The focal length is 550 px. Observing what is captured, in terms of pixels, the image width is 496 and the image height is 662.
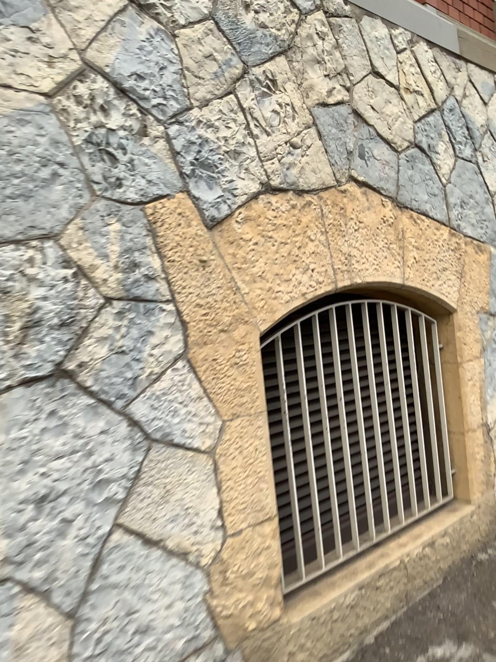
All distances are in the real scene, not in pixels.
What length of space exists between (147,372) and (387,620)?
1.48 m

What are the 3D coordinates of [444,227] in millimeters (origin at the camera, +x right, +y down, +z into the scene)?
(972, -473, 2701)

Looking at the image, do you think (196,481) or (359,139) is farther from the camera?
(359,139)

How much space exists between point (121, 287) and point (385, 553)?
163cm

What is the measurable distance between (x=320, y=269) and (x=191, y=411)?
0.78 m

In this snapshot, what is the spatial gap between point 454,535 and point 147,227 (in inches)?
81.5

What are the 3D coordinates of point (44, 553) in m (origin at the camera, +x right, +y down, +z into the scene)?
(-0.49, 0.56, 1.33)

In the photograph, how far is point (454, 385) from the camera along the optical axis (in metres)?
2.75

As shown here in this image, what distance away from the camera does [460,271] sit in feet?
9.14

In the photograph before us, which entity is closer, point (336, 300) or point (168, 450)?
point (168, 450)

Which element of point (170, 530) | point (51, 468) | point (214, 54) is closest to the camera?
point (51, 468)

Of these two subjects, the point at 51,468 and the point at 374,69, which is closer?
the point at 51,468

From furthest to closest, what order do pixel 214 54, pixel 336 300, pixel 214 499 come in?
pixel 336 300 > pixel 214 54 > pixel 214 499

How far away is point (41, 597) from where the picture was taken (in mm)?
1325

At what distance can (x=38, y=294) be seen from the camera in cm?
137

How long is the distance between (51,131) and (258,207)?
2.40 ft

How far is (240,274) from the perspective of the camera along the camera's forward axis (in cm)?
181

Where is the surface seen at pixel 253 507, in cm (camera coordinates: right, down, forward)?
(2, 60, 179)

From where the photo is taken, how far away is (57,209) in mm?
1405

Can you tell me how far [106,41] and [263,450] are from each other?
1324 millimetres

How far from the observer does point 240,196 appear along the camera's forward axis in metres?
1.84

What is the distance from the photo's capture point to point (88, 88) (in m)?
1.49

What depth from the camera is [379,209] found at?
238cm
